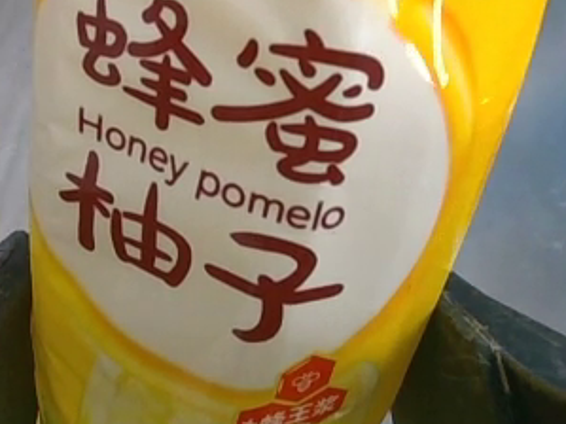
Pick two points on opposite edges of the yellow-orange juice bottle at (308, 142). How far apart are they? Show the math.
True span: about 5.6 cm
Endpoints: (34, 114), (491, 162)
Apparent span = sqrt((491 - 34)^2 + (162 - 114)^2) = 460 px
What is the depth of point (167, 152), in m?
0.08
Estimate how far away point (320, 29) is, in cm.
7.2
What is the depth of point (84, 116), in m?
0.09
